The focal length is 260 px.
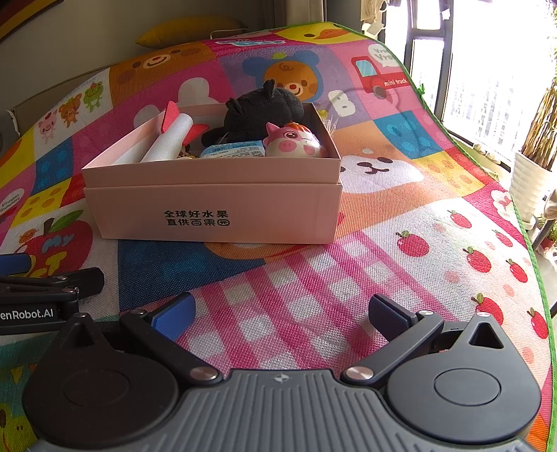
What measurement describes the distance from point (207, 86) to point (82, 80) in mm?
943

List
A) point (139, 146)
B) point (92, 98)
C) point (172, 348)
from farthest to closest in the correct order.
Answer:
1. point (92, 98)
2. point (139, 146)
3. point (172, 348)

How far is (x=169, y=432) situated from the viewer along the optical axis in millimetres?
35

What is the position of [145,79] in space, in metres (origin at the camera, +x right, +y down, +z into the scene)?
(-0.225, -0.249, 0.355)

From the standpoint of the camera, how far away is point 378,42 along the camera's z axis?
424mm

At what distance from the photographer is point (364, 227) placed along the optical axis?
0.702ft

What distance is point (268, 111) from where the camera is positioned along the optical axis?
0.844 ft

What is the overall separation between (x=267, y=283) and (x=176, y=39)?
3.310 ft

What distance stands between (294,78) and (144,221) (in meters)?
0.324

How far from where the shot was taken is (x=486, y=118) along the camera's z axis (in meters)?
1.582

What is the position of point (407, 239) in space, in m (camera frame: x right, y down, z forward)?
(0.107, 0.011, 0.201)

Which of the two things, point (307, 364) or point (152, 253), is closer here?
point (307, 364)

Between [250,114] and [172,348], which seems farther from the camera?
[250,114]

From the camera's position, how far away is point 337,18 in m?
0.738

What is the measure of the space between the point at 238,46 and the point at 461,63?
8.025 ft

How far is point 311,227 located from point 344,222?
0.048m

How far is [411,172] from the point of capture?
1.031ft

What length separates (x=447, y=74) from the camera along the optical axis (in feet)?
5.918

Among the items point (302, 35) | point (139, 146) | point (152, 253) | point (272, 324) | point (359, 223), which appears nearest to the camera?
point (272, 324)

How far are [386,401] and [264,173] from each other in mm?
142

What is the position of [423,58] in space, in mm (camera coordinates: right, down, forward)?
(1536, -1815, 2098)

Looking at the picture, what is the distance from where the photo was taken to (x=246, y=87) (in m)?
0.365

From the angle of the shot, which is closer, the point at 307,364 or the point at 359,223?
the point at 307,364
